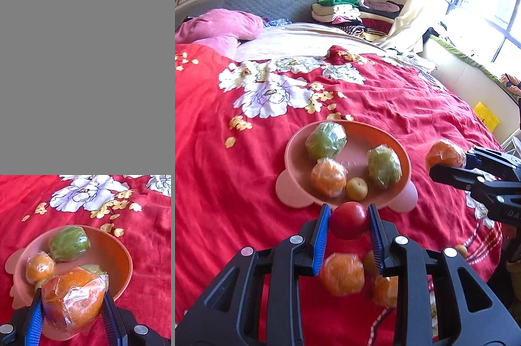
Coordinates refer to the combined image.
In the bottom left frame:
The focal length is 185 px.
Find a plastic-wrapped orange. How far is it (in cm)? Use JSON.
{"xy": [75, 303], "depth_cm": 9.3}
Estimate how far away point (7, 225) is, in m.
0.349
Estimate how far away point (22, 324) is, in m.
0.084
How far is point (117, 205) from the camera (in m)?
0.298
